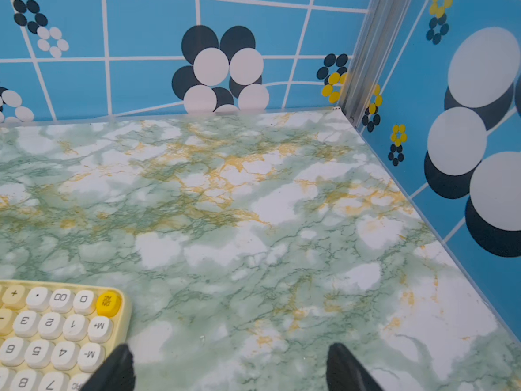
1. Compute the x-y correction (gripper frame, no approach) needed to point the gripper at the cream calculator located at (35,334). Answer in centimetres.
Go 13.9 centimetres to the left and 10.4 centimetres down.
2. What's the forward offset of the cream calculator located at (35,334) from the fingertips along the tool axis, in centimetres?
It's 9.3 centimetres.
